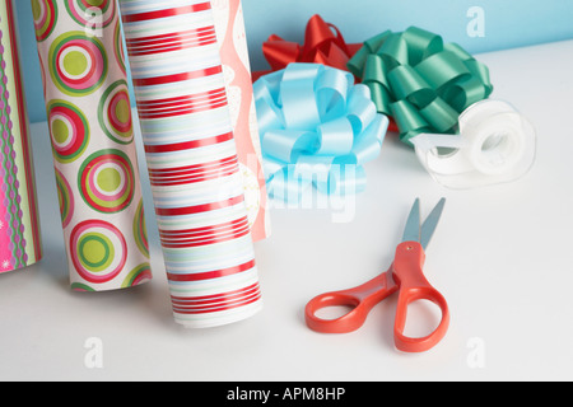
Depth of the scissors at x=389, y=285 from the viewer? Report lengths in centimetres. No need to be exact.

Around 84 cm.

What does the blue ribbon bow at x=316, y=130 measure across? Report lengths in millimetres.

Best guess: 113 mm.

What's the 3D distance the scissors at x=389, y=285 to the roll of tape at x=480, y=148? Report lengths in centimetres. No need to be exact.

20 cm or so.

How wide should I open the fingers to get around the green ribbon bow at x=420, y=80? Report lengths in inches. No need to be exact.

About 5 in across.

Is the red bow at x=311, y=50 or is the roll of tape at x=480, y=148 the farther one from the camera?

Farther: the red bow

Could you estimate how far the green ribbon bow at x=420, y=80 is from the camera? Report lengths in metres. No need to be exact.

Close to 1.09 m.

